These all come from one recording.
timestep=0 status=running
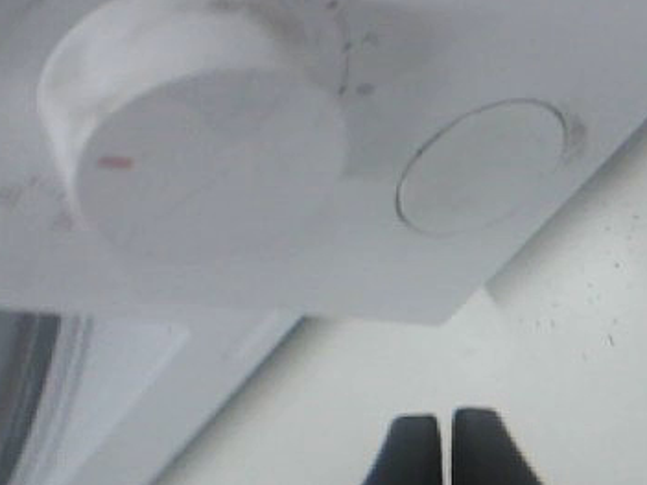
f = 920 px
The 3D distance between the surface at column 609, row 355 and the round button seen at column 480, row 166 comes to 6.1 cm.
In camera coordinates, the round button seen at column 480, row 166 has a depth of 15.5 cm.
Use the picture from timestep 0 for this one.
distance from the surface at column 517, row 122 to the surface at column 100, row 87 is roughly 7.2 cm
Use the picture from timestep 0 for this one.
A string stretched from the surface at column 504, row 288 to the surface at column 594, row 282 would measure 2.4 cm.
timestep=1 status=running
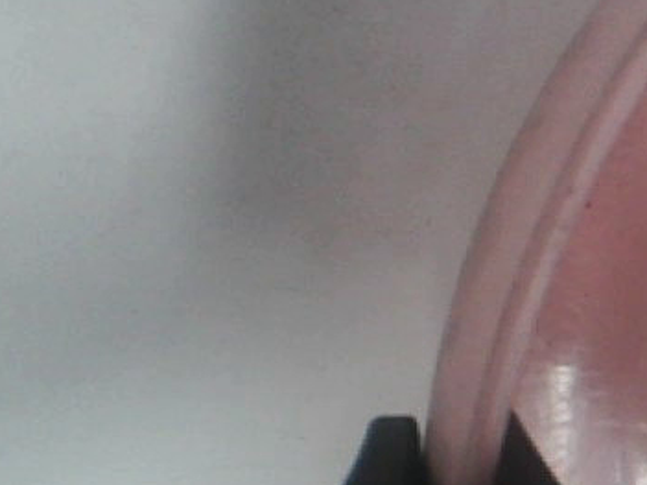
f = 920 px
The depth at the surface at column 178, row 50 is 15.3 cm.
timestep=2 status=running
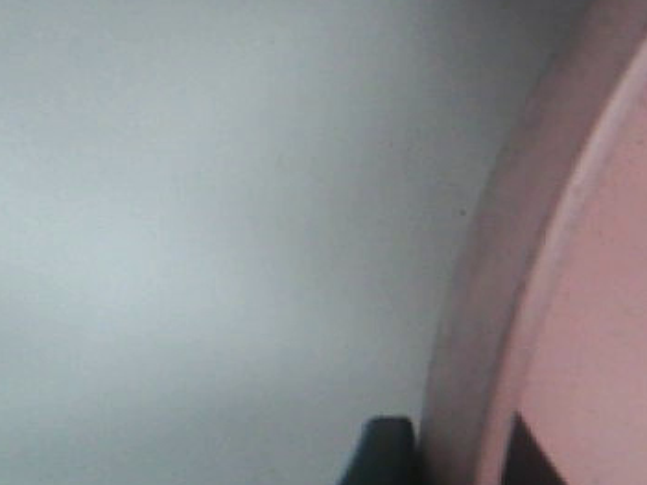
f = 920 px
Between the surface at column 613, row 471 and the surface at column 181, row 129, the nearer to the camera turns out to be the surface at column 613, row 471.
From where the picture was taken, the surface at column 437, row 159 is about 22.8 cm away.
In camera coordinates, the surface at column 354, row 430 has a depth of 23.1 cm.
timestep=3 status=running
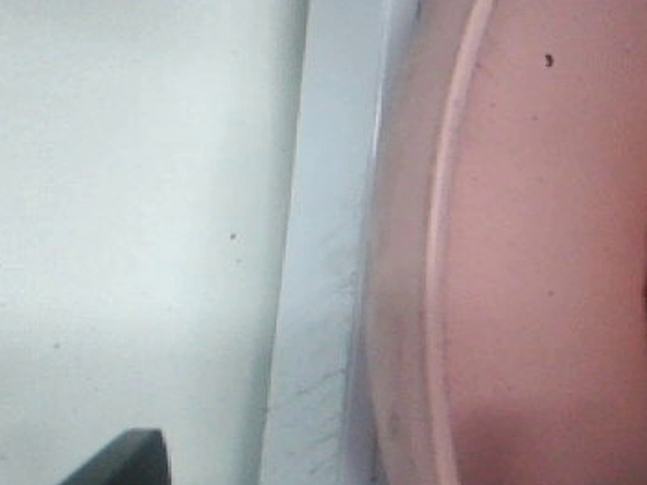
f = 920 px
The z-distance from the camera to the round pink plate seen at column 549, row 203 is 19.2 cm.
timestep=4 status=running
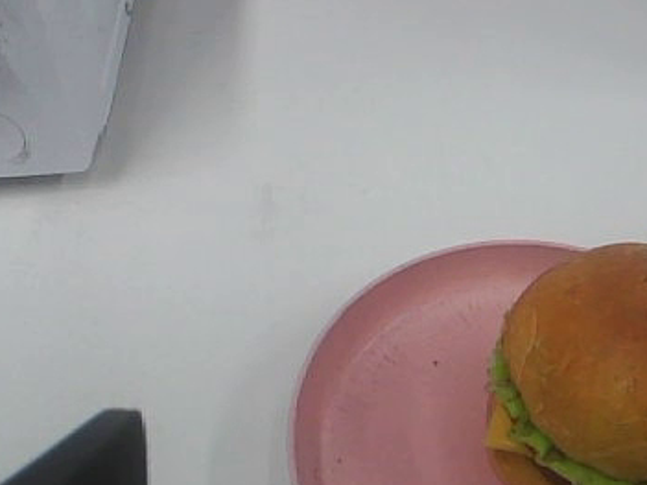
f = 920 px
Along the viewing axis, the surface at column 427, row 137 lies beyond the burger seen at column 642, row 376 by 23.8 cm.
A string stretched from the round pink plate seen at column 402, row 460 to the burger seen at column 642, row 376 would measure 12.4 cm.
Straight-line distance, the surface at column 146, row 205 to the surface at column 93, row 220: 2.9 cm.
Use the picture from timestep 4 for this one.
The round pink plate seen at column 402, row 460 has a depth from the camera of 39.7 cm.
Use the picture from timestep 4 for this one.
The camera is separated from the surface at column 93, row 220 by 52.3 cm.
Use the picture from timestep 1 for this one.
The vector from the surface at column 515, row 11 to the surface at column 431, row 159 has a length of 3.0 cm.
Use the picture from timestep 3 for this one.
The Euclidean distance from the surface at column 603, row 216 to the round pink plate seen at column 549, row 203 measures 1.9 cm.
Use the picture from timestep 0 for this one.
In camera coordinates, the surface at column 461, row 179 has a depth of 15.5 cm.
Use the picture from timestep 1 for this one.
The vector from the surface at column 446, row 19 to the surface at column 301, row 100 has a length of 3.0 cm.
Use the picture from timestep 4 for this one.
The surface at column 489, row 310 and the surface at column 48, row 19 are 25.6 cm apart.
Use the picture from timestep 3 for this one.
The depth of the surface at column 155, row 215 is 19.2 cm.
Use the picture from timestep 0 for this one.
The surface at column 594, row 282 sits 19.6 cm from the camera.
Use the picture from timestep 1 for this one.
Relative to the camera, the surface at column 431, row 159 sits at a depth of 16.7 cm.
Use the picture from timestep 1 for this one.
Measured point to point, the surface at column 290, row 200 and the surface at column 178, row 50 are 3.1 cm apart.
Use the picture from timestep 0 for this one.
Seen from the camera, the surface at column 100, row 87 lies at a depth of 10.4 cm.
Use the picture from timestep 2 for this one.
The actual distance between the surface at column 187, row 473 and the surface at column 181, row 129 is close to 7.7 cm.
